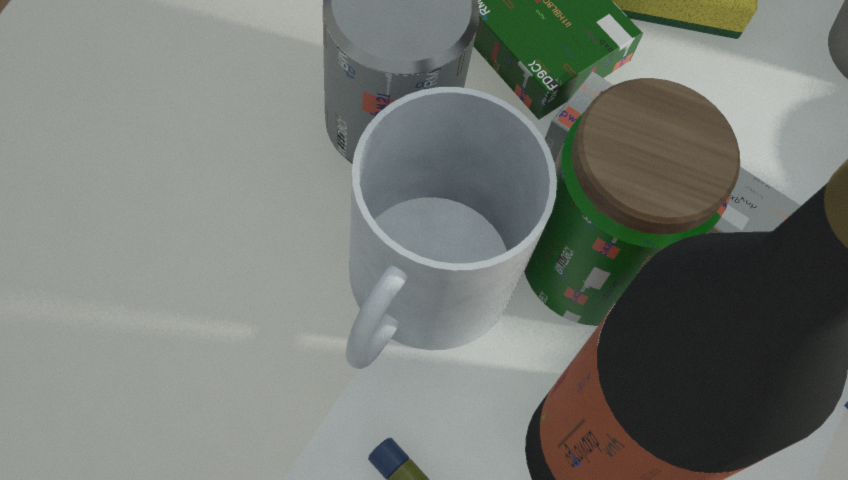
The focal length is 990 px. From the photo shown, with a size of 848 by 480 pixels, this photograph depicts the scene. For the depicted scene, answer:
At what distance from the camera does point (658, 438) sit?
1.090ft

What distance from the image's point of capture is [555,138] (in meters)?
0.54

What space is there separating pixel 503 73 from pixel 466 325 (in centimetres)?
16.9

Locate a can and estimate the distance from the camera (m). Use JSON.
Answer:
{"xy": [389, 57], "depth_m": 0.452}

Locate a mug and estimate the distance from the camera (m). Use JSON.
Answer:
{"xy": [443, 208], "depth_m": 0.541}

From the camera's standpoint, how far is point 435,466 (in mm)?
489

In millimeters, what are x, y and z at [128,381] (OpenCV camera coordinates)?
(-147, 70, 494)

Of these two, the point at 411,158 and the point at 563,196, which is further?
the point at 411,158

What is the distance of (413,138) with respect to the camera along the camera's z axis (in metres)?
0.48

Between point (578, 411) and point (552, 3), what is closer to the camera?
point (578, 411)

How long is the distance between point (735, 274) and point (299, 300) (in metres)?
0.28

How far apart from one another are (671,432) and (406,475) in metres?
0.18

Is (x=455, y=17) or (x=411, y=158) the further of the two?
(x=411, y=158)

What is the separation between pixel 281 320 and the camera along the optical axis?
20.20 inches

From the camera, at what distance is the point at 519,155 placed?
464mm

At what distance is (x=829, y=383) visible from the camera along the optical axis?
300mm

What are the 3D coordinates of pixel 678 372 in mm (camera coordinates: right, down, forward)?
(78, 41, 306)

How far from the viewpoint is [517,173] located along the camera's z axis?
0.48m

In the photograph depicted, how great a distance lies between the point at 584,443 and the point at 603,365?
5.6 centimetres
